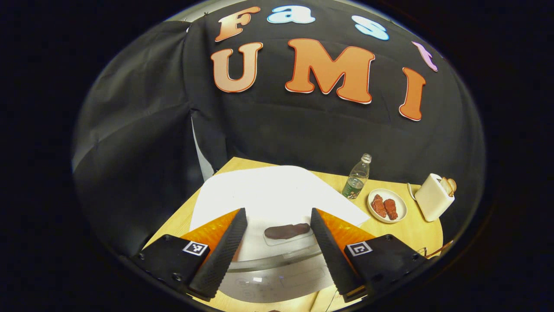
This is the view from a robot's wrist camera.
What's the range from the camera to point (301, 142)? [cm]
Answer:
65.4
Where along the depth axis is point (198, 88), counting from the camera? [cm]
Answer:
67.6
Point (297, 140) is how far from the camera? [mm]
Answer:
658
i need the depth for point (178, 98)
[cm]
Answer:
63.7
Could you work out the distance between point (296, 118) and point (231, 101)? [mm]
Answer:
371
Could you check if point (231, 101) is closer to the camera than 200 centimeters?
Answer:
Yes
